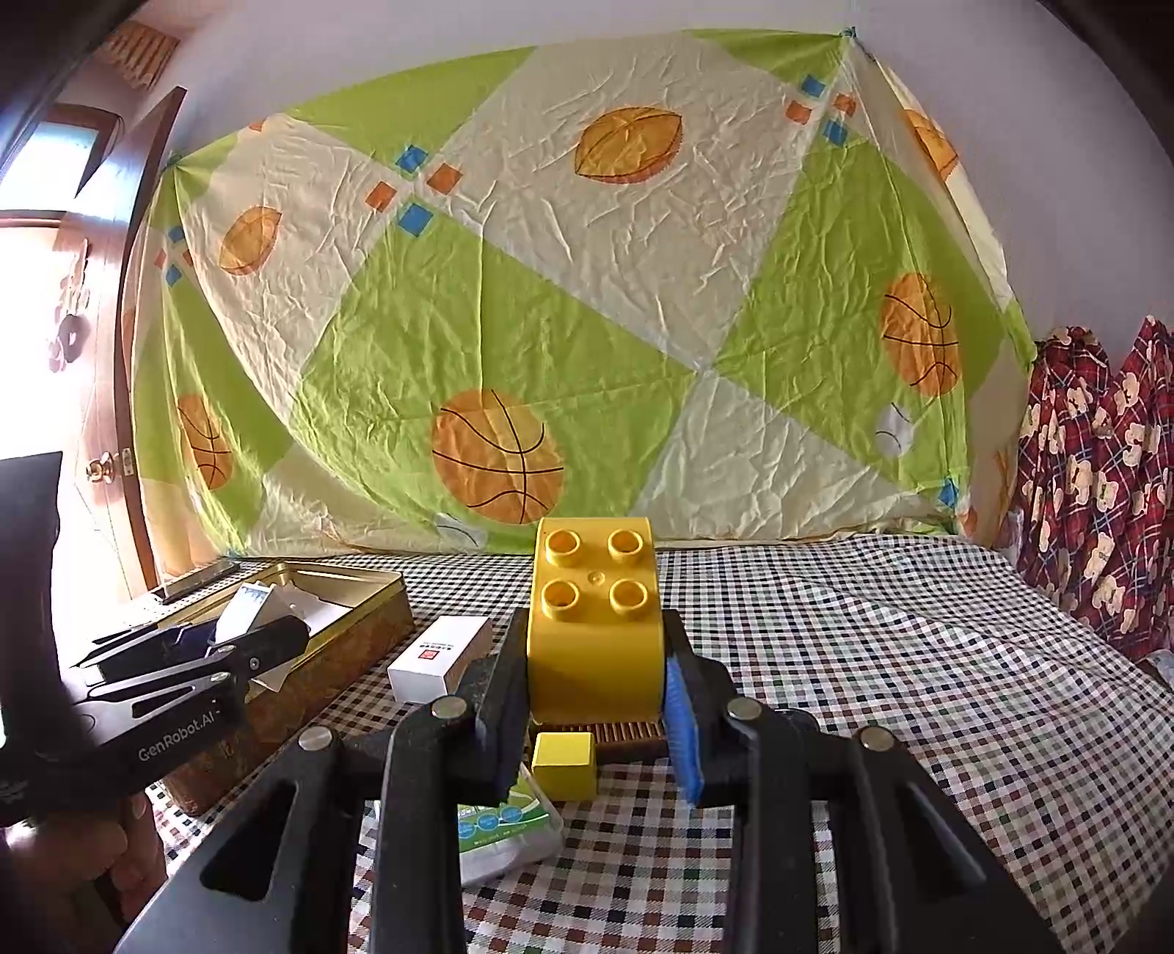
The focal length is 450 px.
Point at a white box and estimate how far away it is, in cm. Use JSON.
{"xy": [425, 674], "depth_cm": 23.3}
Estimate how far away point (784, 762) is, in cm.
5.8
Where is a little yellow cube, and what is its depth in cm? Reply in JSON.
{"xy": [564, 756], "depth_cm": 19.0}
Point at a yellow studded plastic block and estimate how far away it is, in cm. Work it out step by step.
Location: (596, 630)
Endpoints: (529, 621), (661, 621)
Apparent span = 661 - 529 = 132 px
Actual span ≈ 3.1 cm
Distance from the camera = focal length * actual span / apparent span = 450 * 3.1 / 132 = 10.6 cm
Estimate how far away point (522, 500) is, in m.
0.512
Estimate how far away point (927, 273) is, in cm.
40.3
